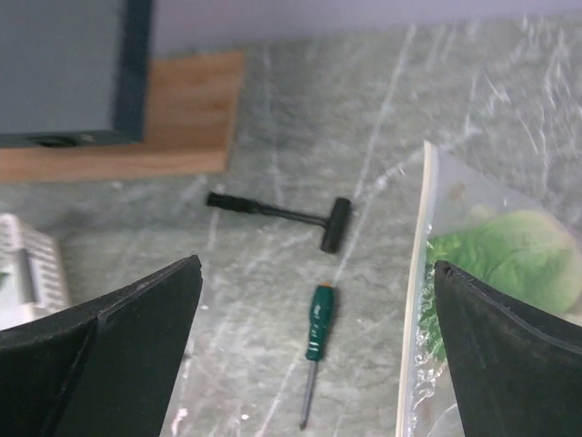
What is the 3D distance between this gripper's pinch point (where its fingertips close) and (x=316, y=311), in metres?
0.32

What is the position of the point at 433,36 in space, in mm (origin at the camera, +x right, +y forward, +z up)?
(217, 577, 276)

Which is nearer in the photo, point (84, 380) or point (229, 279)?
point (84, 380)

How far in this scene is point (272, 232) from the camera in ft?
1.76

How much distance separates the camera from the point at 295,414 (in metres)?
0.45

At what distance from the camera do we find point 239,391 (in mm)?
473

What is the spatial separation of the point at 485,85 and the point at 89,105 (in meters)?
0.48

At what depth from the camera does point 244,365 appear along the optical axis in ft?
1.58

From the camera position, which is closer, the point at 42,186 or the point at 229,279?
the point at 229,279

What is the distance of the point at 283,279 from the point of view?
20.01 inches

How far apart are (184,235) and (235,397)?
0.752 ft

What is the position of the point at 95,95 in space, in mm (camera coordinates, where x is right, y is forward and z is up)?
(-152, 322, 96)

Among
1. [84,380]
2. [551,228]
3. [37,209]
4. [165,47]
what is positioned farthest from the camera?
[165,47]

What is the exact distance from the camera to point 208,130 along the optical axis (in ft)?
2.02

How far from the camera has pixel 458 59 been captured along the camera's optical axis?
0.55 m

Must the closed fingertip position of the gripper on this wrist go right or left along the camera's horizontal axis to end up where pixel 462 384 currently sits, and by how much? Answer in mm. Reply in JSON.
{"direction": "right", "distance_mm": 41}

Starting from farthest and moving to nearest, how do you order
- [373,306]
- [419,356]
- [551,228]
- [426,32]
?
1. [426,32]
2. [373,306]
3. [551,228]
4. [419,356]

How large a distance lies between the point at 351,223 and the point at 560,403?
17.65 inches

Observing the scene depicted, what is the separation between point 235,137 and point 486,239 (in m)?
0.41

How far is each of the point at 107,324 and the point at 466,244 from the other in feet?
0.96

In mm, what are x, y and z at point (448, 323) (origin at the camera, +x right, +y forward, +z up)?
(51, 124, -34)

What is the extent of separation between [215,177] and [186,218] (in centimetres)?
7.3

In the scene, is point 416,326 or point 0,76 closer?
point 416,326

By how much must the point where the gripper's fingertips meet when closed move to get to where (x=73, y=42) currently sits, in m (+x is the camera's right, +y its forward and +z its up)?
(-0.184, 0.185, 0.160)

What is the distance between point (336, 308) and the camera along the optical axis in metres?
0.47

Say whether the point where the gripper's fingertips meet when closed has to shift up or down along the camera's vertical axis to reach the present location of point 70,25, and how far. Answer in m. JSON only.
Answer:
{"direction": "up", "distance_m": 0.175}

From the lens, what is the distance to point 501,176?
18.62 inches
